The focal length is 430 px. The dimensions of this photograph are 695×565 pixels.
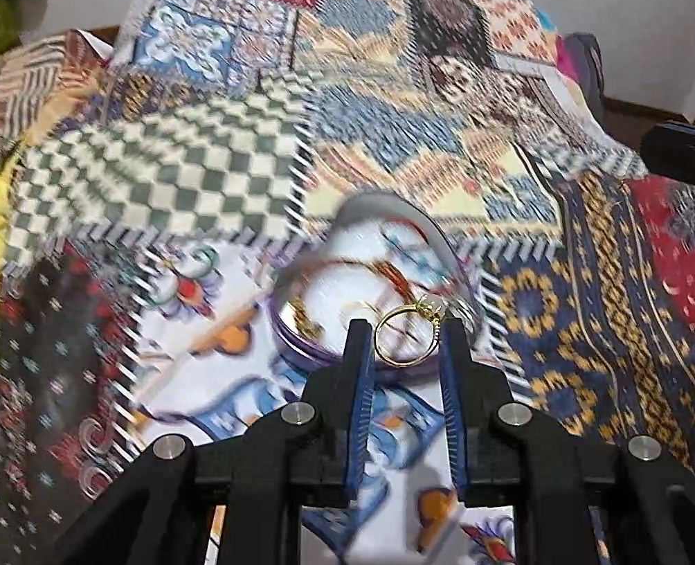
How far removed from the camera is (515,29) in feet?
2.002

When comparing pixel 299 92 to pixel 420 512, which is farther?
pixel 299 92

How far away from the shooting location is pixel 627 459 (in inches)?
2.38

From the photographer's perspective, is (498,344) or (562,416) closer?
(562,416)

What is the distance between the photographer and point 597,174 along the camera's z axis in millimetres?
298

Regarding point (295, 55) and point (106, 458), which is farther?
point (295, 55)

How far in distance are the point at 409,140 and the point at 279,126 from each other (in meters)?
0.092

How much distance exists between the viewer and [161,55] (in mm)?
413

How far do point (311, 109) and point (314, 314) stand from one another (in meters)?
0.175

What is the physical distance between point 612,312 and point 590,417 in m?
0.090

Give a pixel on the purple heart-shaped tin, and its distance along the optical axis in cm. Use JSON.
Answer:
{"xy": [297, 345], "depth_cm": 18.9}

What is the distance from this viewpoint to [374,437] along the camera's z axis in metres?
0.189

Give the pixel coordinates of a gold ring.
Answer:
(408,338)

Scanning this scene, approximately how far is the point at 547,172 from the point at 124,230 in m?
0.307

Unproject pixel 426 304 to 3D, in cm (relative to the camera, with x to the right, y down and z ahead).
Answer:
(3.9, 1.1, 21.0)

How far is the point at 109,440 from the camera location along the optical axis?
177 millimetres

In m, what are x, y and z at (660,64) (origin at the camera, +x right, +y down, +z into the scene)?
(1.451, -0.991, 1.389)

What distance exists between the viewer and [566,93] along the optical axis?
57.4 centimetres

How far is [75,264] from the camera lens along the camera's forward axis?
21.2 cm

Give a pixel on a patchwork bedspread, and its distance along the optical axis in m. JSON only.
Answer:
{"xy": [615, 334], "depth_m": 0.242}
